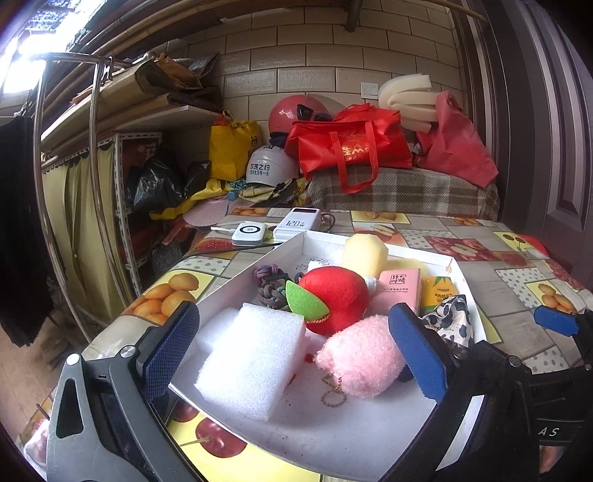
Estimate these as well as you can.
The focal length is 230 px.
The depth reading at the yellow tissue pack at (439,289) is 23 cm.
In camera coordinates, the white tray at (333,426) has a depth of 12 cm.
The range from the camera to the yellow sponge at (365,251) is 27 cm.
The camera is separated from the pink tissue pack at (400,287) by 22 cm.
